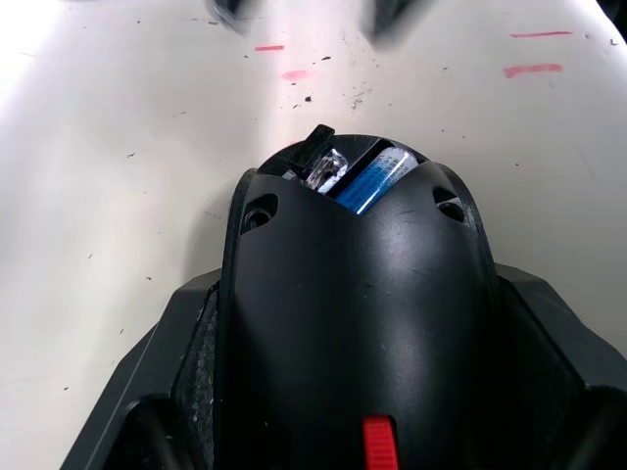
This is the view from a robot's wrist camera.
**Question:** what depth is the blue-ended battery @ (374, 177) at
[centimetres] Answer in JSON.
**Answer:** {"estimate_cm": 9.4}

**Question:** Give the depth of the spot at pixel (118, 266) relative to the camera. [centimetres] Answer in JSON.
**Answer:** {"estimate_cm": 11.5}

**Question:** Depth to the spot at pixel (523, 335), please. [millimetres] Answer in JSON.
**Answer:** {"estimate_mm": 71}

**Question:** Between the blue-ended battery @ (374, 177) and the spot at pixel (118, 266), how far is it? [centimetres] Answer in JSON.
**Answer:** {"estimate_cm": 8.0}

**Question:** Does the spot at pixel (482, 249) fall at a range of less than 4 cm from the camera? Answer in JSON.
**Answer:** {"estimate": false}

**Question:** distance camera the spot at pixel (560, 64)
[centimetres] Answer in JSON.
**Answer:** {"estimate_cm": 15.0}

